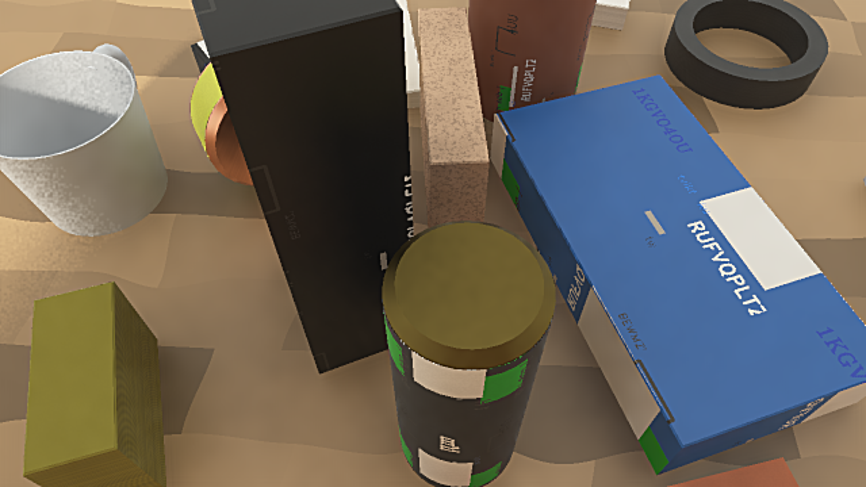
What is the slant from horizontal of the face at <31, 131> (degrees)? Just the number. 85
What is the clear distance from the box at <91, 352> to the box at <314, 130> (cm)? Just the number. 7.2
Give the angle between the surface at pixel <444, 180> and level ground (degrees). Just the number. 90
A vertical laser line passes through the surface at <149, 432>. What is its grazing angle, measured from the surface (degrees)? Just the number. 0
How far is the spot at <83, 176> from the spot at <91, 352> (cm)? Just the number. 10.9
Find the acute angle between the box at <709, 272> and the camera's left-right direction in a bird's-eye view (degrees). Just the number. 72
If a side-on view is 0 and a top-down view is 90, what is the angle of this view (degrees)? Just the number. 54
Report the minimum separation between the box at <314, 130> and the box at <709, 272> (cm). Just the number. 8.1
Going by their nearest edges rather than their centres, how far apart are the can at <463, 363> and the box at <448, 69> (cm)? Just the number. 6.8
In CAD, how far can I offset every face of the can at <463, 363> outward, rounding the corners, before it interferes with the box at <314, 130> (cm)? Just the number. 2.7
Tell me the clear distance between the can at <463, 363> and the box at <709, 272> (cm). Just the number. 5.2
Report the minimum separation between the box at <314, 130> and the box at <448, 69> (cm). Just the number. 2.2
